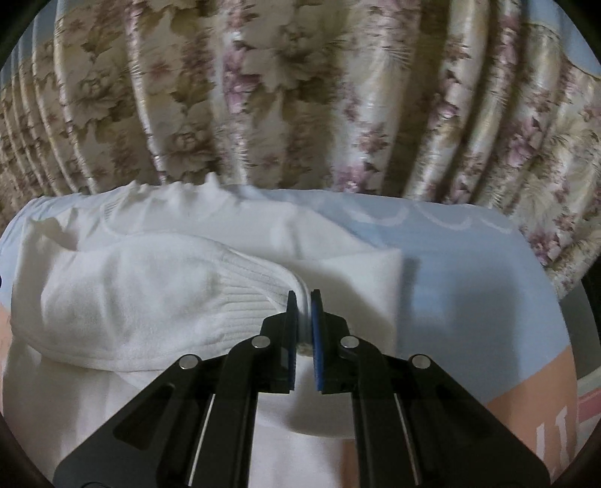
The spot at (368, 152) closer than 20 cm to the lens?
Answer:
No
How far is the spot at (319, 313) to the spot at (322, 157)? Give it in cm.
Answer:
About 41.6 cm
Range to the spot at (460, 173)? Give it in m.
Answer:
About 0.359 m
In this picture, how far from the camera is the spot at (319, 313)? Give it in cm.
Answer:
About 9.4 cm
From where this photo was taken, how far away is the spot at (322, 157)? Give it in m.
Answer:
About 0.455 m
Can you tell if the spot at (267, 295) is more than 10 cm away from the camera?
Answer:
Yes
